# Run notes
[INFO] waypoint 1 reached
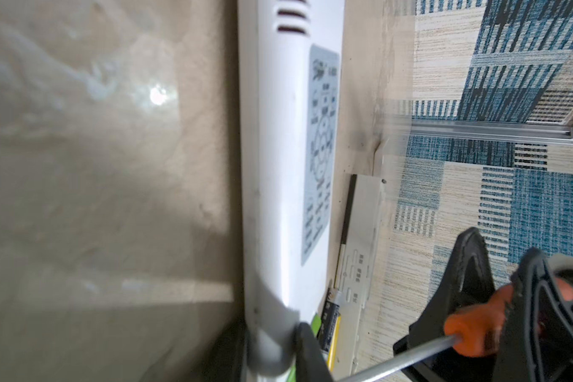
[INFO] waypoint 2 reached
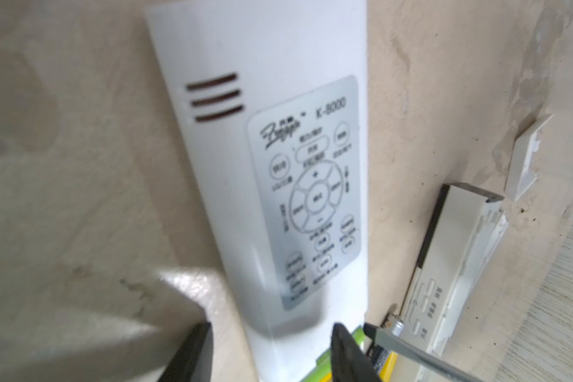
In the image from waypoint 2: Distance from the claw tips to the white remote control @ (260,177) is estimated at 57 millimeters.
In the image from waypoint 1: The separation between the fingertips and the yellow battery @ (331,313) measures 117 millimeters.
